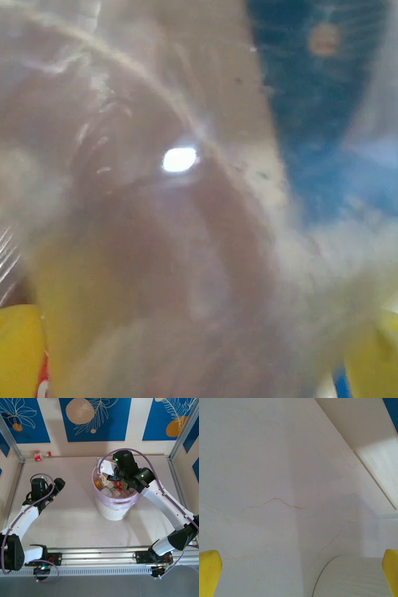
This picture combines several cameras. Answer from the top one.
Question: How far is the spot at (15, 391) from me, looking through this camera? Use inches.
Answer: Measured from the camera, the spot at (15, 391) is 3.2 inches away.

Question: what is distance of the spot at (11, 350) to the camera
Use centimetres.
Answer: The depth of the spot at (11, 350) is 7.9 centimetres.

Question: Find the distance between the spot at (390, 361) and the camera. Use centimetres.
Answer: In this image, the depth of the spot at (390, 361) is roughly 7.4 centimetres.

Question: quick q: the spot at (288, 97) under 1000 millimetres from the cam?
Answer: yep

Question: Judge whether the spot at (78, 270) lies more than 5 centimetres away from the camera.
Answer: yep

